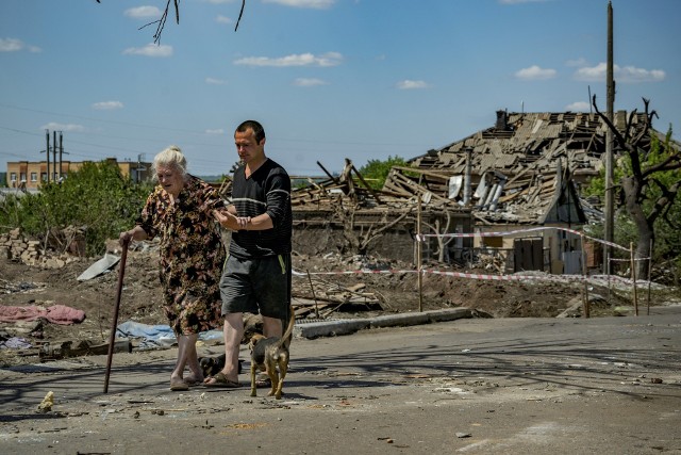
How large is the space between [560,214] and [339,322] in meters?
30.1

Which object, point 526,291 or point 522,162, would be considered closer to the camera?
point 526,291

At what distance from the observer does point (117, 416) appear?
6.89 meters

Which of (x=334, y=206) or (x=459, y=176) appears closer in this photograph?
(x=334, y=206)

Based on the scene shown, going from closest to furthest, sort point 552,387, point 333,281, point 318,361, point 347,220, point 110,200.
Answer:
point 552,387 < point 318,361 < point 333,281 < point 347,220 < point 110,200

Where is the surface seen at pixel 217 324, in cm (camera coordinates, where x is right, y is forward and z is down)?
(-99, 855, 78)

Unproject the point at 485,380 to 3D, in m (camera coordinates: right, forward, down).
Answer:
(1.17, 8.61, 1.24)

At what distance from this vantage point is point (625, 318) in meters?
16.8

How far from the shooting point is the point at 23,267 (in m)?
26.7

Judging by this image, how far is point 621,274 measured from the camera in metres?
36.1

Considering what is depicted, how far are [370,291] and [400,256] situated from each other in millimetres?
11462

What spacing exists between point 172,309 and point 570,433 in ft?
11.6

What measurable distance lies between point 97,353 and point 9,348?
6.42 feet

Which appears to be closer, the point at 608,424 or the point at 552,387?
the point at 608,424

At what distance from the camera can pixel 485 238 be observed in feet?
127

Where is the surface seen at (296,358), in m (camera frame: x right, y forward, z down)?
(-0.47, 11.23, 1.38)

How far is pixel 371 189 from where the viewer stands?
1316 inches

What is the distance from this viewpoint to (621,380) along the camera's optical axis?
859 centimetres

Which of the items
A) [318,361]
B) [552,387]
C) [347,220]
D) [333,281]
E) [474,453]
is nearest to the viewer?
[474,453]

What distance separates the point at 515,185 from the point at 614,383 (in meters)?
39.4

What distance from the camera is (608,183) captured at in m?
34.2

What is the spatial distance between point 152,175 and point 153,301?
12.3 m

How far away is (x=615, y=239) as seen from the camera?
42.0m
